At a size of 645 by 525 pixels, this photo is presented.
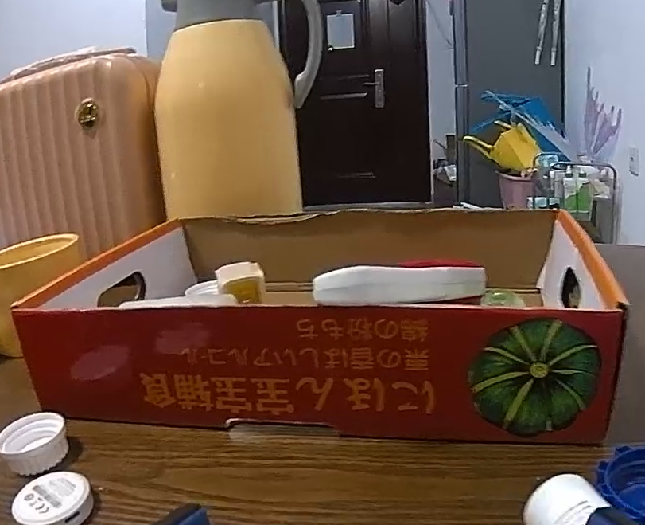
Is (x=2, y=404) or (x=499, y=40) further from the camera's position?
(x=499, y=40)

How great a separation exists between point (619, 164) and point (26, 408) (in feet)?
6.412

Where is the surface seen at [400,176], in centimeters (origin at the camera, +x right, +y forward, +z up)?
(59.9, 463.6, 68.6)

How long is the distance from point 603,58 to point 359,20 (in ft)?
9.195

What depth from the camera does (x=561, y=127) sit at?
2767 mm

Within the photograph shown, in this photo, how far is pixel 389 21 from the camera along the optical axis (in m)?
4.381

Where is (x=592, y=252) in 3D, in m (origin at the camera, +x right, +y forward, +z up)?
(0.150, 0.309, 0.010)

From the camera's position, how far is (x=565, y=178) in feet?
5.934

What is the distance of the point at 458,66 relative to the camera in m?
2.893

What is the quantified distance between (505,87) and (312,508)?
292.1cm

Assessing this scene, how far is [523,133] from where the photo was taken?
2.529 m

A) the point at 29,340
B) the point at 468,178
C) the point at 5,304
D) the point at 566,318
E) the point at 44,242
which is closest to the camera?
the point at 566,318

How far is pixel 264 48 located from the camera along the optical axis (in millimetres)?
540

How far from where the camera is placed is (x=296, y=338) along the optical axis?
265 mm

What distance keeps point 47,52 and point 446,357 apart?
10.220ft

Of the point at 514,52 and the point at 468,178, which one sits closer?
the point at 514,52

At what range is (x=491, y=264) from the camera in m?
0.456

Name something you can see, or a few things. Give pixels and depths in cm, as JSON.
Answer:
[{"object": "flat labelled cap", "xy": [52, 503], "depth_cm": 22.9}, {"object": "white bottle", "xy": [561, 515], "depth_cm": 17.2}]
